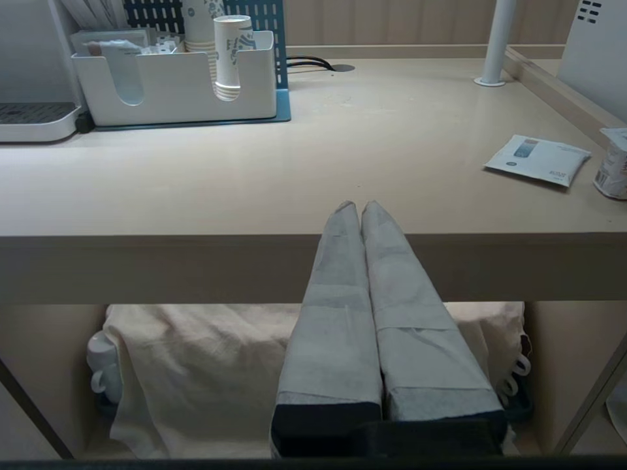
[INFO] the spot at pixel (573, 142)-the spot at pixel (549, 405) closer to camera: spot at pixel (573, 142)
[INFO] the spot at pixel (178, 240) range from camera (centimetres): 41.9
[INFO] the spot at pixel (251, 64) depth value (centimetres): 60.6
[INFO] camera-to-spot at pixel (623, 192) distance (centimetres): 44.2
